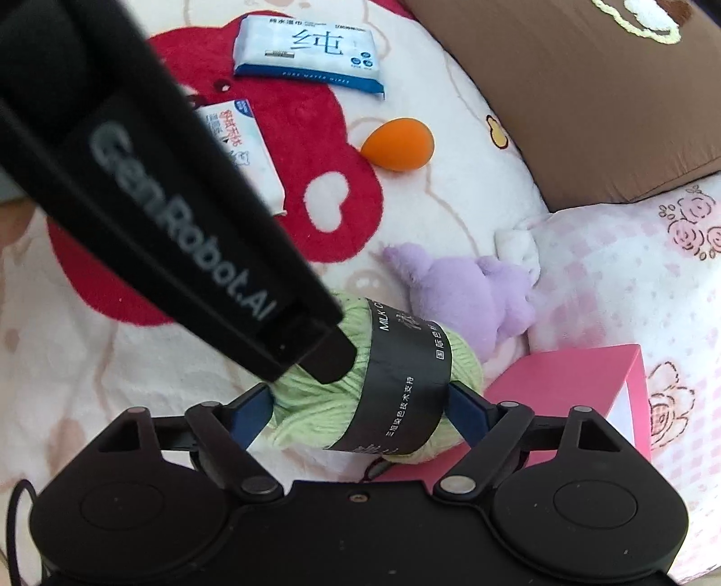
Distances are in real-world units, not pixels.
* **line length the point at <611, 244> to the point at <139, 368>:** 0.332 meters.
* **the point at <383, 130> depth (from camera):** 0.205 meters.
* **closest between the point at <611, 244> and the point at <367, 338>:** The point at <367, 338>.
* **farther from viewpoint the point at <455, 107> vs the point at <362, 360>:** The point at <455, 107>.
* **the point at <383, 130> → the point at <362, 360> length:** 0.163 meters.
